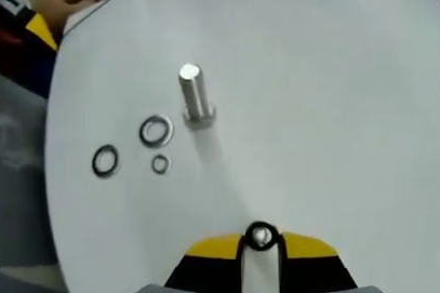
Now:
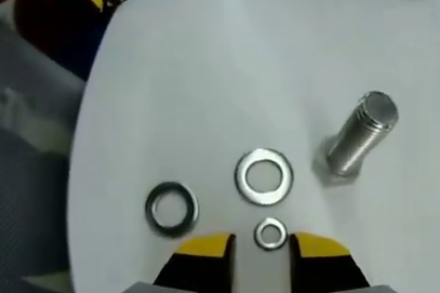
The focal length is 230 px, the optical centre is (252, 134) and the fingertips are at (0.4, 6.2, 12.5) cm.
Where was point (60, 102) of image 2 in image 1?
[30, 118]
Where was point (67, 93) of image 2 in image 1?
[35, 111]
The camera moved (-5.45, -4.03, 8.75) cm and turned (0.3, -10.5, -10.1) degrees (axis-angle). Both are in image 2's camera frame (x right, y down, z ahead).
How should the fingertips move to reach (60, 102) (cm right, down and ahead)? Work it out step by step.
Same point in image 1: (30, 118)
Lens distortion: too large to triangulate
Depth by eye ≈ 16.2 cm
Right of the camera ≈ -18.6 cm
Down from the camera ≈ -3.1 cm
Offset = (right, down, depth) − fingertips = (-18.6, -3.1, 16.2) − (0.4, 6.2, 12.5) = (-19.0, -9.3, 3.7) cm
Would closing now pinch that exact spot? no
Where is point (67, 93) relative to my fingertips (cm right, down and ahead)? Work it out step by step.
Same point in image 1: (35, 111)
Lens distortion: too large to triangulate
Depth by eye ≈ 17.1 cm
Right of the camera ≈ -18.4 cm
Down from the camera ≈ -4.1 cm
Offset = (right, down, depth) − fingertips = (-18.4, -4.1, 17.1) − (0.4, 6.2, 12.5) = (-18.8, -10.3, 4.6) cm
Would closing now pinch that exact spot? no
